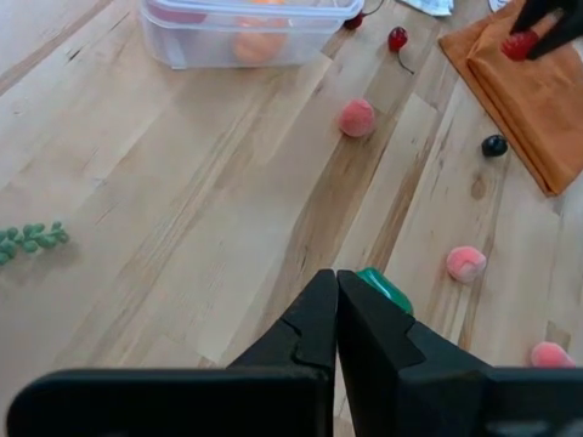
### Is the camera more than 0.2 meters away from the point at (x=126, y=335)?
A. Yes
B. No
A. Yes

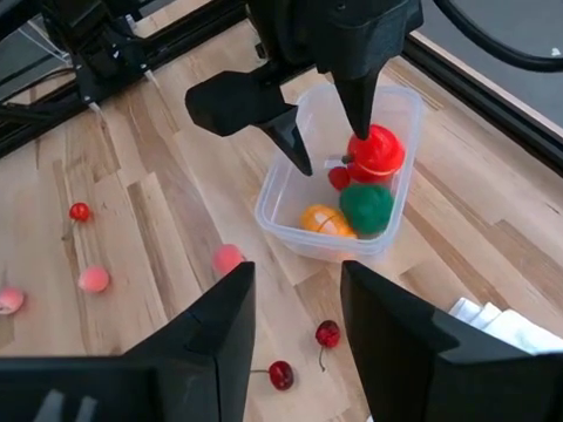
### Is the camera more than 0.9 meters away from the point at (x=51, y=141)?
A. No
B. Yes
A. No

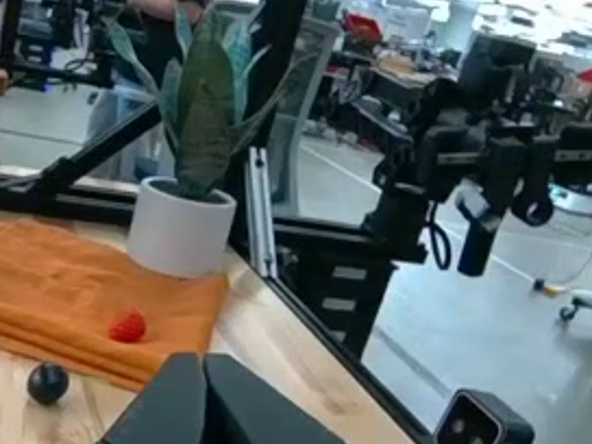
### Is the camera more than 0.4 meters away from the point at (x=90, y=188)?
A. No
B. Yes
B. Yes

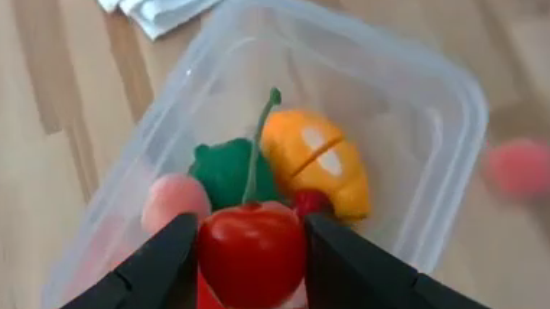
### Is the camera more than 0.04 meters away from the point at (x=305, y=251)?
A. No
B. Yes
B. Yes

